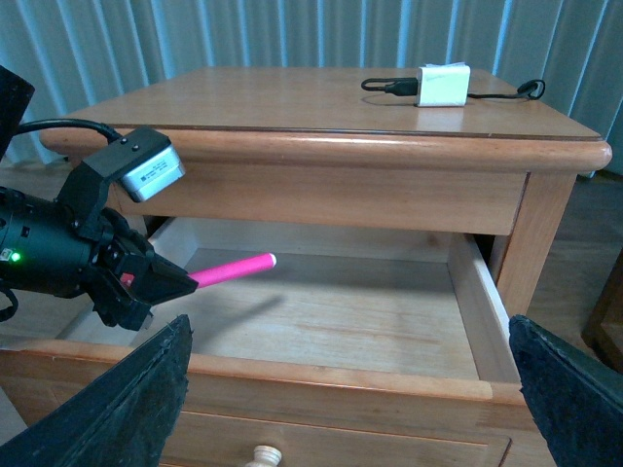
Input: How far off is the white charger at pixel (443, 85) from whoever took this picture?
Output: around 36.1 centimeters
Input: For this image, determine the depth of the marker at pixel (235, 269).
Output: around 32.9 centimeters
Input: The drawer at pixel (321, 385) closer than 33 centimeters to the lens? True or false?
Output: true
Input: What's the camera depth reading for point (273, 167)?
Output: around 33.5 centimeters
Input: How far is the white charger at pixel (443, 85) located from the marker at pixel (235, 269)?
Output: around 25.6 centimeters
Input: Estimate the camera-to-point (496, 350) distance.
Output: around 30.5 centimeters
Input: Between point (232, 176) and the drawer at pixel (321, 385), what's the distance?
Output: around 20.3 centimeters
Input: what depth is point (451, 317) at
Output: around 40.8 centimeters
